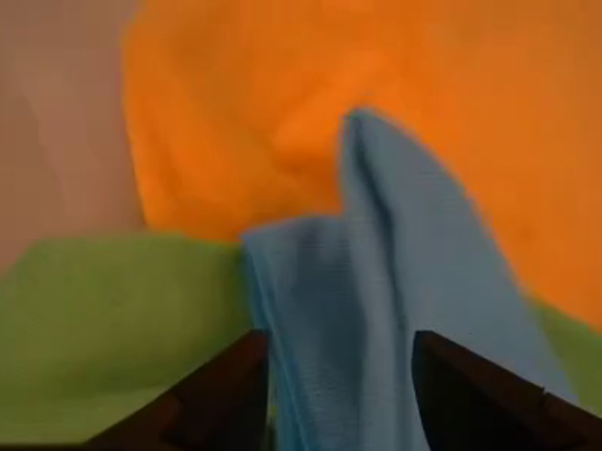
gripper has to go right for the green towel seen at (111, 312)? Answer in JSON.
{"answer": false}
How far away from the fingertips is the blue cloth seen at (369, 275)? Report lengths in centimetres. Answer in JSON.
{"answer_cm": 4.6}
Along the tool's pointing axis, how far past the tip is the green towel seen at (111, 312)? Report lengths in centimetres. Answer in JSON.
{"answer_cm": 5.8}
